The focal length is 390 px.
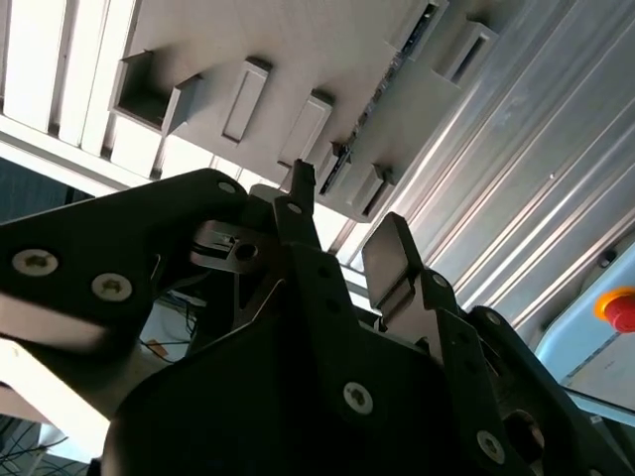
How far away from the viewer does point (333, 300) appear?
0.086 meters

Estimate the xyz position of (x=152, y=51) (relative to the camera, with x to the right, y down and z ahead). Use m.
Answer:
(-0.109, -0.122, 0.258)

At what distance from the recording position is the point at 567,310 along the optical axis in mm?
337

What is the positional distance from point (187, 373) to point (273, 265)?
0.041 metres

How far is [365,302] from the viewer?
0.371 m

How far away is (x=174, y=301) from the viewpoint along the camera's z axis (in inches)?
50.45

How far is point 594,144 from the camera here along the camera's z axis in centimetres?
28.8

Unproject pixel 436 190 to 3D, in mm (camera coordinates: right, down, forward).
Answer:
(95, -35, 311)

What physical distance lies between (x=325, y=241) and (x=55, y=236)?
0.893 ft

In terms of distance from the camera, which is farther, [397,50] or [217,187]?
[397,50]

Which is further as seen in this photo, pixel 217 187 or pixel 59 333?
pixel 217 187

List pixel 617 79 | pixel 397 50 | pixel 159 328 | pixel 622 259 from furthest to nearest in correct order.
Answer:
pixel 159 328, pixel 622 259, pixel 617 79, pixel 397 50

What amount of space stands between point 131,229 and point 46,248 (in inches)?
0.64

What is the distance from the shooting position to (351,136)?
27.9 cm

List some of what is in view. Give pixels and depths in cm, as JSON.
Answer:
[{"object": "tray", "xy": [198, 40], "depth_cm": 25.3}]

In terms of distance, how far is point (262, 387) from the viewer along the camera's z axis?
0.069m

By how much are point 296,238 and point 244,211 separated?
0.68 inches

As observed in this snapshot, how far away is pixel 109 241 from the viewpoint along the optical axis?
78 millimetres
